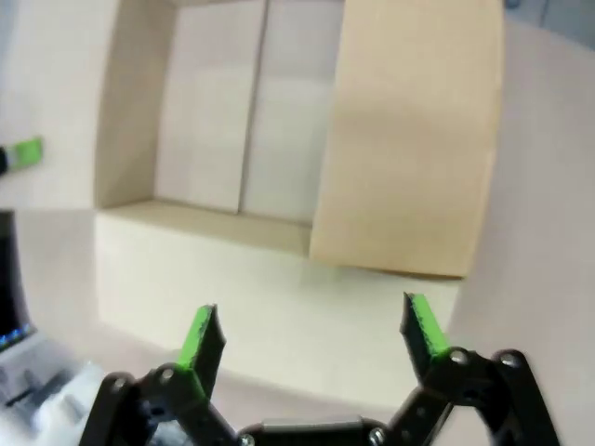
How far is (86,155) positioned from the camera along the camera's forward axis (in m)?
0.290

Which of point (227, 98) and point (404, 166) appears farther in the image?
point (227, 98)

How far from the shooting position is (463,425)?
0.374 metres

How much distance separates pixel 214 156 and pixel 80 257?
297 millimetres

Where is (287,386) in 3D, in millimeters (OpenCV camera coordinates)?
(-9, 142, 286)

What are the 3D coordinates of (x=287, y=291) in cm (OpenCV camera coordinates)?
(-0.8, 4.9, 27.0)

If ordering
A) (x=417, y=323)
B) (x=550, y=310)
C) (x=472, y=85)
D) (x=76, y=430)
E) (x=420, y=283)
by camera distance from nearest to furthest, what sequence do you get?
(x=417, y=323)
(x=472, y=85)
(x=420, y=283)
(x=550, y=310)
(x=76, y=430)

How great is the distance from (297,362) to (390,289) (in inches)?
4.06

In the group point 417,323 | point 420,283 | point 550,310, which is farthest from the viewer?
point 550,310

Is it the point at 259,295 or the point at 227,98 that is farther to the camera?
the point at 227,98

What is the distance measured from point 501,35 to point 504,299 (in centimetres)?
27.8

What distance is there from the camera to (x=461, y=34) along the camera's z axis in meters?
0.191

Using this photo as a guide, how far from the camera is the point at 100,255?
0.309m

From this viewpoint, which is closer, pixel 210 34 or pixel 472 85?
pixel 472 85

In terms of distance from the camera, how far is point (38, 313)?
52.5 centimetres

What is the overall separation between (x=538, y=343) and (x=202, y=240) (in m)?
0.406

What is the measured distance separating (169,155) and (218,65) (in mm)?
122

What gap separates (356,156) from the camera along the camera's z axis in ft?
0.697

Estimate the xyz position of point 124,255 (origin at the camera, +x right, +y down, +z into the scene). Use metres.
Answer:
(-0.170, 0.026, 0.302)

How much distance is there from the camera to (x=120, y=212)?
1.039 feet

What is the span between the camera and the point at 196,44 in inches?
13.67

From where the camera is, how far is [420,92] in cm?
20.2

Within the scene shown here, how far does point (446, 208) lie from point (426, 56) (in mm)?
107
